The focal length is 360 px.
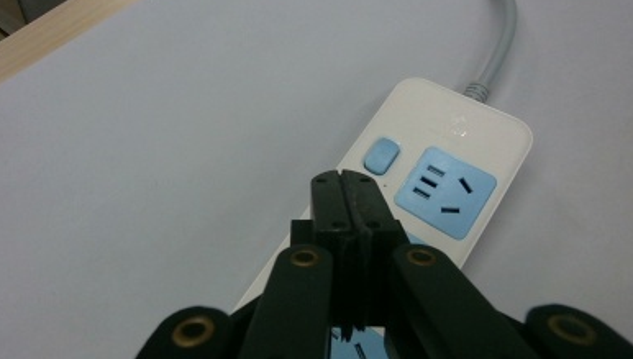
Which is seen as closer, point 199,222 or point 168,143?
point 199,222

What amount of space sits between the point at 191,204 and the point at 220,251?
0.038 meters

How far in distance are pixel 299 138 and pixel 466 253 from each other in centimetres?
11.7

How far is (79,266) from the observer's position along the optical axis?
0.215 m

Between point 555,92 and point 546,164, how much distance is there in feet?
0.154

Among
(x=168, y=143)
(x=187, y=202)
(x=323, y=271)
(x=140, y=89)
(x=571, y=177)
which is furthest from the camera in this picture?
(x=140, y=89)

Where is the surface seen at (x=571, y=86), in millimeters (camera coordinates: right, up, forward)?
(146, 53, 203)

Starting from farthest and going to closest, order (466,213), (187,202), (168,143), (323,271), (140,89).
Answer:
(140,89) > (168,143) > (187,202) > (466,213) > (323,271)

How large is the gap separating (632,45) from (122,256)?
0.324 m

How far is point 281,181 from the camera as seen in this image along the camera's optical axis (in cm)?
21.3

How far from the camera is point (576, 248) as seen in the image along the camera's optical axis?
0.560 ft

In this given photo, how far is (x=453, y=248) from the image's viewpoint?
15.3 cm

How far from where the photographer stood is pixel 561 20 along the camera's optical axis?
0.725 feet

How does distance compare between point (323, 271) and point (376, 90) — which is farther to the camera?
point (376, 90)

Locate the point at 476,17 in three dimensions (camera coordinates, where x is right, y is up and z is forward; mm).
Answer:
(105, 107, 233)

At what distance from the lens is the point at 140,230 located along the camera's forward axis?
0.712 ft

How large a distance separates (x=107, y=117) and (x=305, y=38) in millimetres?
157

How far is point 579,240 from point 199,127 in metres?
0.226

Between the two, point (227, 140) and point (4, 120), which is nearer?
point (227, 140)

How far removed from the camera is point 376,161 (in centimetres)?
17.2

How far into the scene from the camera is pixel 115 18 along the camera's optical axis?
302 mm

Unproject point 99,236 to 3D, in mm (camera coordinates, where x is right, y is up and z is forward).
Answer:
(-136, -36, 220)

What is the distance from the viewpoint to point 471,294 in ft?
0.201
